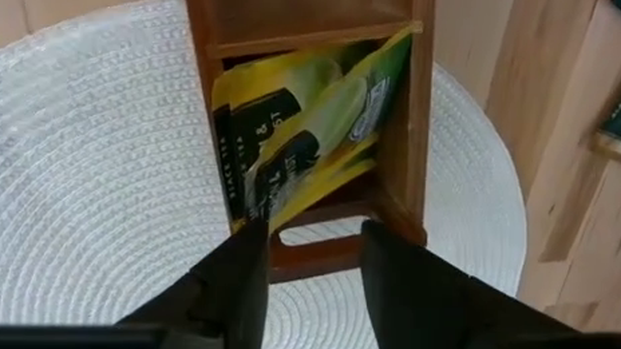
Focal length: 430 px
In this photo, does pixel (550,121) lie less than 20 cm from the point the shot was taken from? No
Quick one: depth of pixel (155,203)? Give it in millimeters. Roughly 207 mm
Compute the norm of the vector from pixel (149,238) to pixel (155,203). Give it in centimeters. Roughly 2.1 cm
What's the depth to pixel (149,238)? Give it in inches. Roughly 8.5 in
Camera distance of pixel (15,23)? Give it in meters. Roughly 0.161 m
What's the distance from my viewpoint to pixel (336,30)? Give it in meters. Roughly 0.143 m
